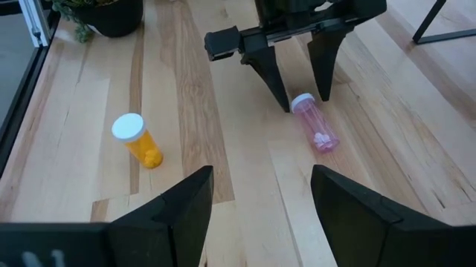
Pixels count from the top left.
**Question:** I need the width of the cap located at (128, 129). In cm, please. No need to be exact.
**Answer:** 3

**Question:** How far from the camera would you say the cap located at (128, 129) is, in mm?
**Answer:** 199

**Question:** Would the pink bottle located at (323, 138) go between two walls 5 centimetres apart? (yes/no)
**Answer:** Yes

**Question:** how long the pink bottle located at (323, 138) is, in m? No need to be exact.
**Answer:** 0.07

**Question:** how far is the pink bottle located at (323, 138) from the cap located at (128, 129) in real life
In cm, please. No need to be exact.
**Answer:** 19

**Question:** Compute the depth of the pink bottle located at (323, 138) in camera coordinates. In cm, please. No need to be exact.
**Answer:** 25

